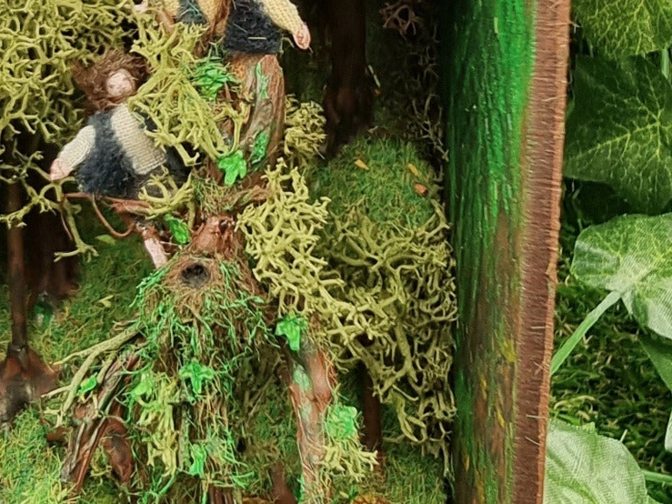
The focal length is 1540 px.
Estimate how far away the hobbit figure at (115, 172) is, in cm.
23.5
